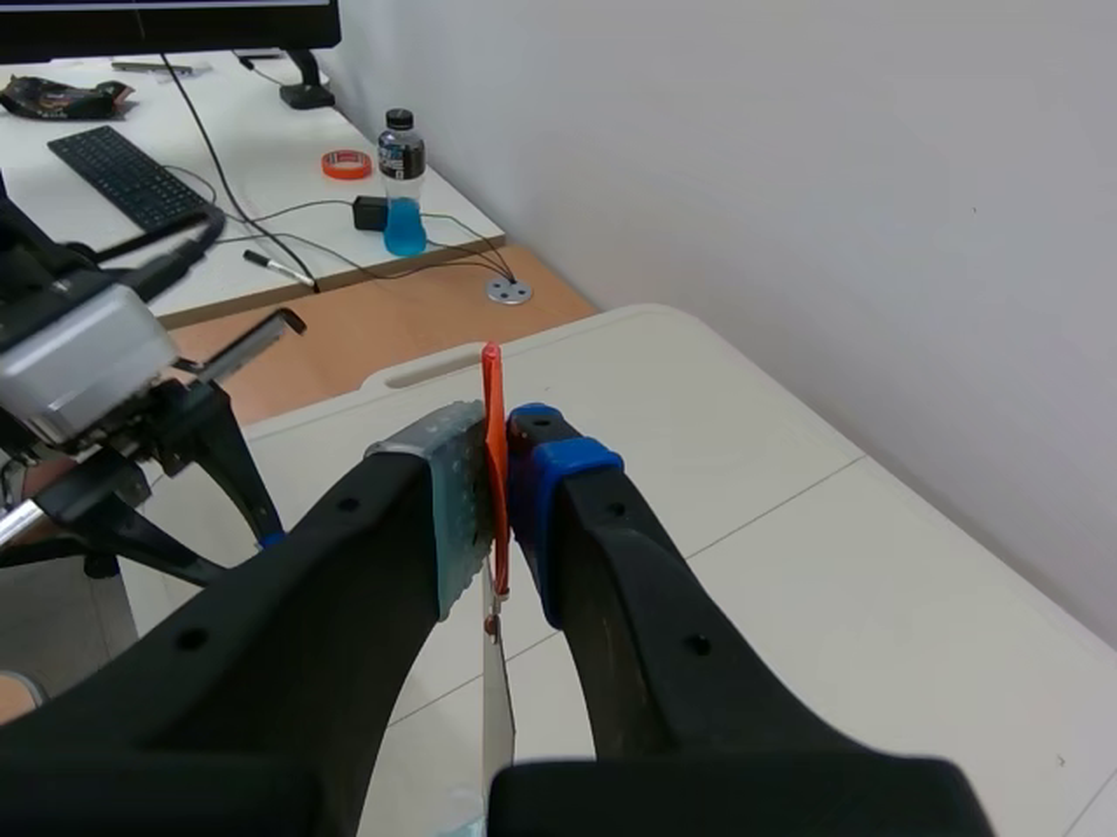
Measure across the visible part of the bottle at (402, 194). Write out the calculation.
Real size: about 22.5 cm
Endpoints: (401, 108), (404, 255)
Size in the image = sqrt((404 - 401)^2 + (255 - 108)^2) = 147 px
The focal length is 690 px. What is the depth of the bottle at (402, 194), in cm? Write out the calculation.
Distance from the camera = focal length * real size / size in the image = 690 * 22.5 / 147 = 105.6 cm
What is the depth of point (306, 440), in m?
0.531
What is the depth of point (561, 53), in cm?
92.2
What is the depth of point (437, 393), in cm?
58.7
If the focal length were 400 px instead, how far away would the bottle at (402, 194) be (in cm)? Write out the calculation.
Distance from the camera = focal length * real size / size in the image = 400 * 22.5 / 147 = 61.2 cm
